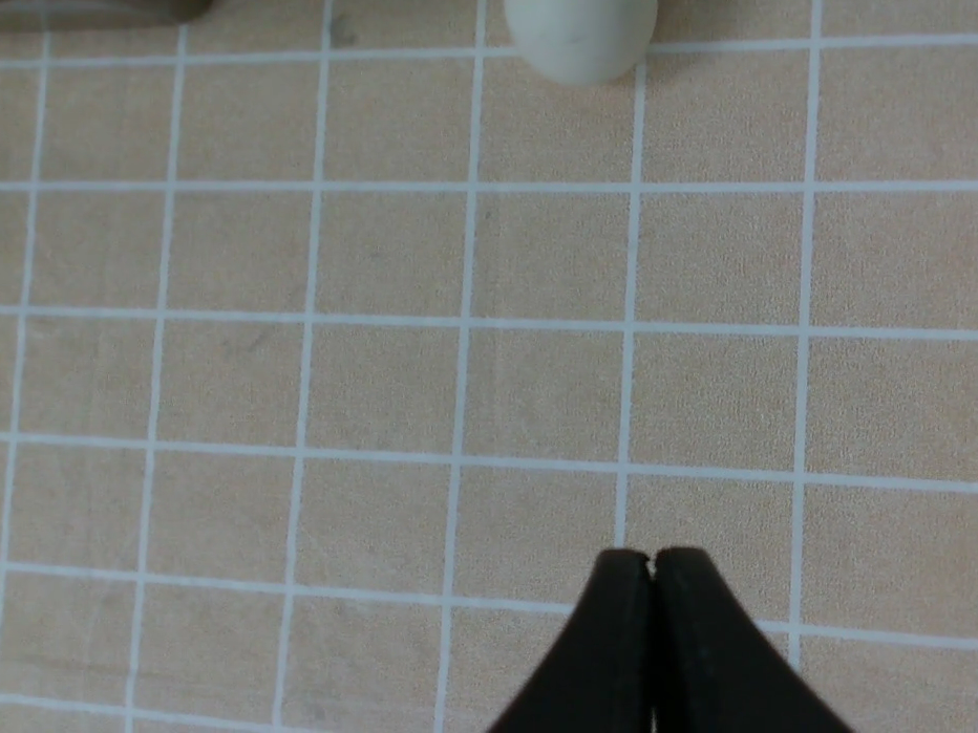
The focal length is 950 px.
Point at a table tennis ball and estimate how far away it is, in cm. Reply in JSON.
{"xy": [578, 18], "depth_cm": 23.7}
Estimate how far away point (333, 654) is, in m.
0.274
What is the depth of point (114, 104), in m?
0.296
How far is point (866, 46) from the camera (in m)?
0.259
